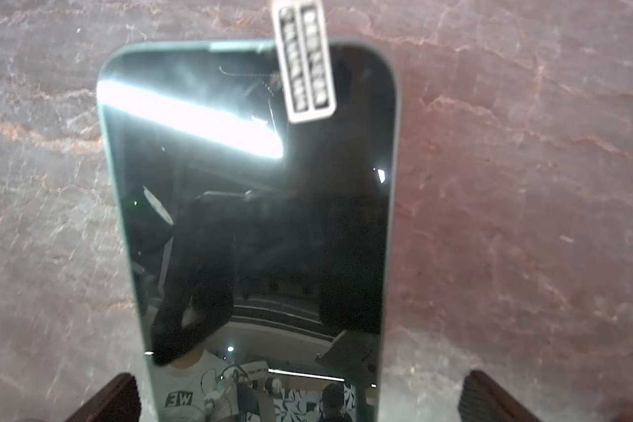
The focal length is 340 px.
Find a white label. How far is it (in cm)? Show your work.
Location: (303, 62)
Opposite edges: (277, 55), (329, 47)
Apparent size = sqrt((329 - 277)^2 + (55 - 47)^2) = 53 px
Actual size ≈ 1.1 cm
Distance = focal length * actual size / apparent size = 340 * 1.1 / 53 = 7.1 cm
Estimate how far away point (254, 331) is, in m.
0.10
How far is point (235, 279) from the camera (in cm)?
9.1
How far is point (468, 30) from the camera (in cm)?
21.9
